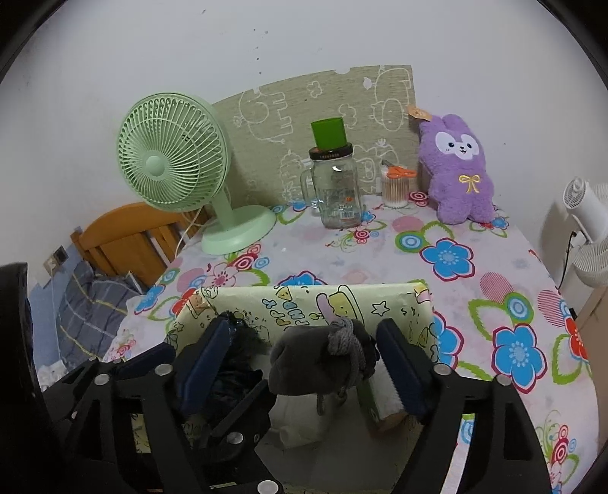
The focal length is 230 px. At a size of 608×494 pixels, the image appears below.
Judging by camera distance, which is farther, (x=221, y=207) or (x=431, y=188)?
(x=221, y=207)

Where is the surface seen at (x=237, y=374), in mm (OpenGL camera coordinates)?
(-52, -91, -166)

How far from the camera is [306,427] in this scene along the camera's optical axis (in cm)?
14.3

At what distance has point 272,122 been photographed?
432 millimetres

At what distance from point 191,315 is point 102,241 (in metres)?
0.974

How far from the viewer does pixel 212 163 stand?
304 mm

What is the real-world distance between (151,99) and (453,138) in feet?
1.614

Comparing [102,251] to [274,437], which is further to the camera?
[102,251]

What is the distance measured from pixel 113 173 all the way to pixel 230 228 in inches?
20.99

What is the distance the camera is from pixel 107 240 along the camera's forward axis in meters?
0.731

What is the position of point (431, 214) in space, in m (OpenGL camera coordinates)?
(0.234, 0.083, -0.374)

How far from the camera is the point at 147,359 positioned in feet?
0.399

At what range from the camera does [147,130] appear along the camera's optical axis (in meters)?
0.248

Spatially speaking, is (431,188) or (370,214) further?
(370,214)

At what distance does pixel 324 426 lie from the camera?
148 mm

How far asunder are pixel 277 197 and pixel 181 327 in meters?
0.429

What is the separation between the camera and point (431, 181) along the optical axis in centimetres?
35.2

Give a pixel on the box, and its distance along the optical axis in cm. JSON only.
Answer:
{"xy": [304, 300], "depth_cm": 17.2}
